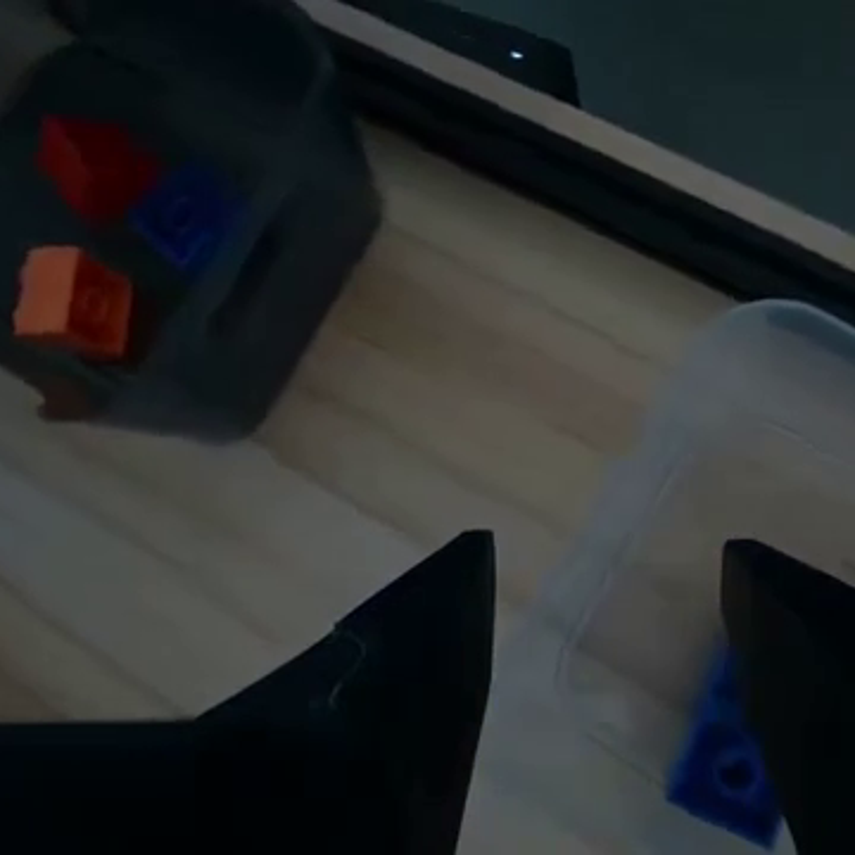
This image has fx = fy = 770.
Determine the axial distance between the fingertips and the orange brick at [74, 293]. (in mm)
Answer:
~172mm.
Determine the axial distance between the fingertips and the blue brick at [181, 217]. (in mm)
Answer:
~195mm.
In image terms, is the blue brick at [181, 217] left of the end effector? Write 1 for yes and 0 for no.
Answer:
1
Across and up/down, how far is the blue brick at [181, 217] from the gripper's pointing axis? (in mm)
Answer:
Left by 144mm / up by 31mm.
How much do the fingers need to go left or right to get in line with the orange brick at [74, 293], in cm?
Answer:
Left by 17.6cm.
